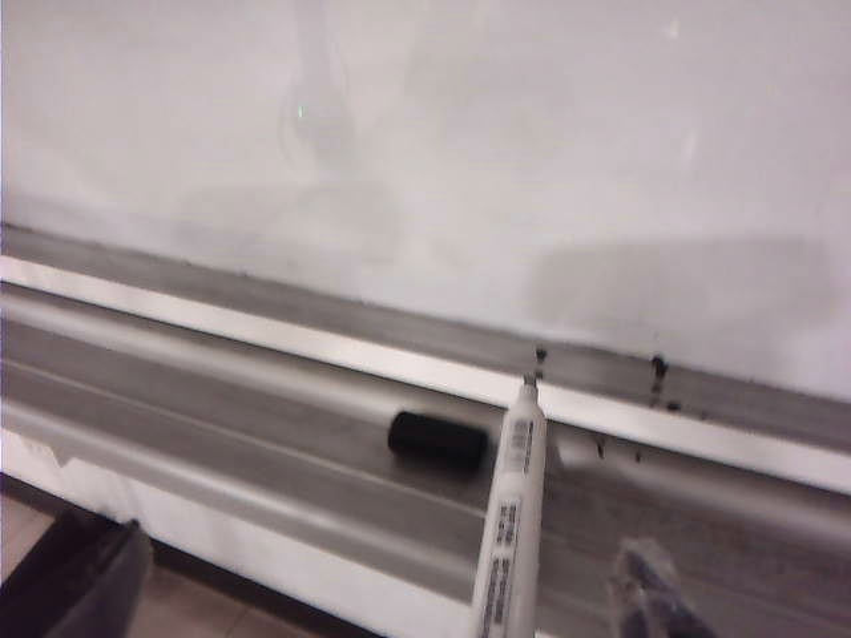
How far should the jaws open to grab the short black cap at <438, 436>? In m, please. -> About 0.013m.
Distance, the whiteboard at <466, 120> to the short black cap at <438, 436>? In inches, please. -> Around 4.0in, point to point.
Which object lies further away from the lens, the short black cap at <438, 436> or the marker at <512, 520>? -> The farther one is the short black cap.
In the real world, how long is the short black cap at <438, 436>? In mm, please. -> Maybe 33mm.
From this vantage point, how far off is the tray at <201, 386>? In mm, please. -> Estimated at 248mm.
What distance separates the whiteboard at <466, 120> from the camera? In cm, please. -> 16.6cm.
